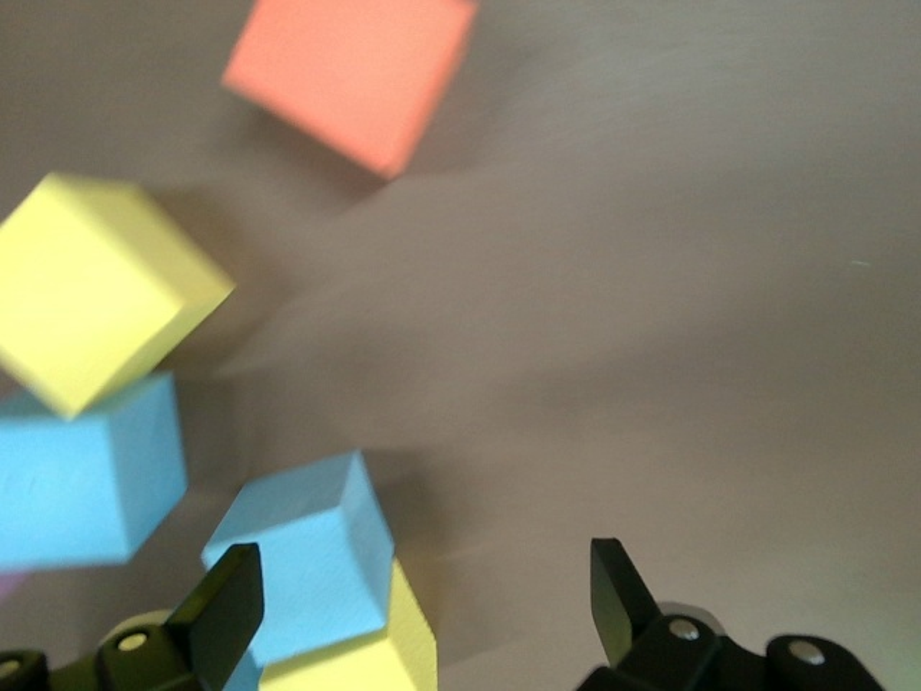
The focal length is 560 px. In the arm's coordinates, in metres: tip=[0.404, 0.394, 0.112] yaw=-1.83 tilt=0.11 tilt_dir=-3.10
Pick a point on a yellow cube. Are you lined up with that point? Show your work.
Yellow cube: pixel (104, 284)
Where the gripper would land: (432, 417)
Gap right in the image ≈ -0.113 m
Gap up in the image ≈ 0.075 m
Image right, in the arm's axes = (cos(yaw), sin(yaw)) = (cos(-1.83), sin(-1.83)) = (-0.256, -0.967)
Image up, in the arm's axes = (-sin(yaw), cos(yaw)) = (0.967, -0.256)
Move = gap right × image right + gap up × image up = -0.113 × (-0.256, -0.967) + 0.075 × (0.967, -0.256) = (0.101, 0.090) m
Target = tip + move = (0.404, 0.394) + (0.101, 0.090) = (0.505, 0.484) m
Distance to move = √(0.101² + 0.090²) = 0.135 m
Lined up (within 0.02 m)? 0.135 ≥ 0.02, so no
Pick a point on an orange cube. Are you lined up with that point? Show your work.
Orange cube: pixel (356, 72)
Where the gripper would land: (432, 417)
Gap right in the image ≈ -0.023 m
Gap up in the image ≈ 0.144 m
Image right, in the arm's axes = (cos(yaw), sin(yaw)) = (cos(-1.83), sin(-1.83)) = (-0.256, -0.967)
Image up, in the arm's axes = (-sin(yaw), cos(yaw)) = (0.967, -0.256)
Move = gap right × image right + gap up × image up = -0.023 × (-0.256, -0.967) + 0.144 × (0.967, -0.256) = (0.145, -0.015) m
Target = tip + move = (0.404, 0.394) + (0.145, -0.015) = (0.549, 0.379) m
Distance to move = √(0.145² + (-0.015)²) = 0.146 m
Lined up (within 0.02 m)? 0.146 ≥ 0.02, so no
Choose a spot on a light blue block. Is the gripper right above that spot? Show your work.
Light blue block: pixel (94, 481)
Where the gripper would land: (432, 417)
Gap right in the image ≈ -0.129 m
Gap up in the image ≈ -0.001 m
Image right, in the arm's axes = (cos(yaw), sin(yaw)) = (cos(-1.83), sin(-1.83)) = (-0.256, -0.967)
Image up, in the arm's axes = (-sin(yaw), cos(yaw)) = (0.967, -0.256)
Move = gap right × image right + gap up × image up = -0.129 × (-0.256, -0.967) + (-0.001) × (0.967, -0.256) = (0.032, 0.125) m
Target = tip + move = (0.404, 0.394) + (0.032, 0.125) = (0.436, 0.519) m
Distance to move = √(0.032² + 0.125²) = 0.129 m
Lined up (within 0.02 m)? 0.129 ≥ 0.02, so no
